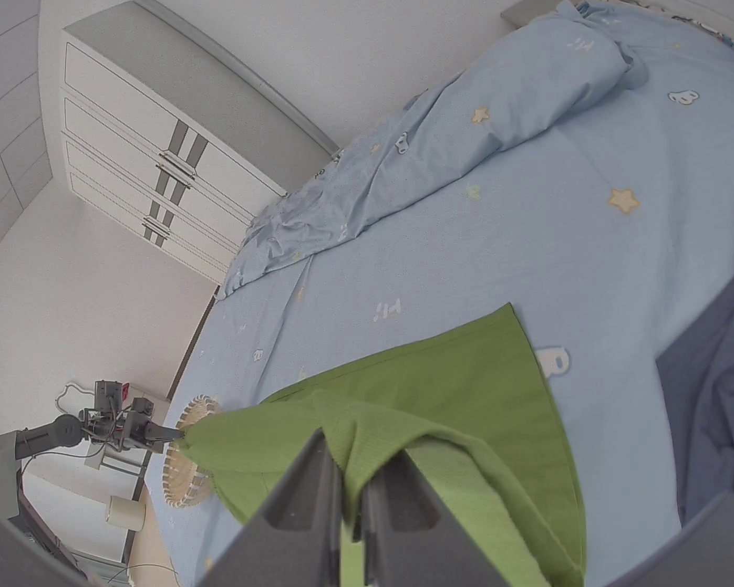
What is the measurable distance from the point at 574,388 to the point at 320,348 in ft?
1.25

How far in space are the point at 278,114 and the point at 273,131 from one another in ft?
0.53

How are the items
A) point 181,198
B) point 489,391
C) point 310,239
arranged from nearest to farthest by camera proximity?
point 489,391 < point 310,239 < point 181,198

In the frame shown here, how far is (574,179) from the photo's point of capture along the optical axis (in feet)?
0.95

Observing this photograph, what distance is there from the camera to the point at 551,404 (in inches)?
8.05

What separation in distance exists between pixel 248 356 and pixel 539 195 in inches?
27.95

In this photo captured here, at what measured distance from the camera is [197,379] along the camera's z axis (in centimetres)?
90.4

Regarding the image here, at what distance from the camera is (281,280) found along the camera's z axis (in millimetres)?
775

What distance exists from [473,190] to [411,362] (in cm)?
29.0

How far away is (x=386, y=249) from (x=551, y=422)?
375 mm

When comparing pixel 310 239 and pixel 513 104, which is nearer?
pixel 513 104

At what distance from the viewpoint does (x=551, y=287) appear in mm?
257

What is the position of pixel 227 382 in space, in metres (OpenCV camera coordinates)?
(-0.389, 0.253, 0.687)

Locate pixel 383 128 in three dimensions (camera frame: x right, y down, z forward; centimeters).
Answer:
(5.1, -43.4, 65.4)

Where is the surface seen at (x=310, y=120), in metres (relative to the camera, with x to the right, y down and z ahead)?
(-0.319, -1.029, 1.424)

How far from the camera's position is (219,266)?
2100 millimetres

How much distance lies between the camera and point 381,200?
1.783 feet

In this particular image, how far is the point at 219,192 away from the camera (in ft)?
4.42

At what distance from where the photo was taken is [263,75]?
3.899ft

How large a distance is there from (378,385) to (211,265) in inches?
89.01

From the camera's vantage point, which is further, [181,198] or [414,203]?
[181,198]

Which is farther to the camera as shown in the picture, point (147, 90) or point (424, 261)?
point (147, 90)

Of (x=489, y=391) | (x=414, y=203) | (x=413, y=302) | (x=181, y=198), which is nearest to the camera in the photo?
(x=489, y=391)
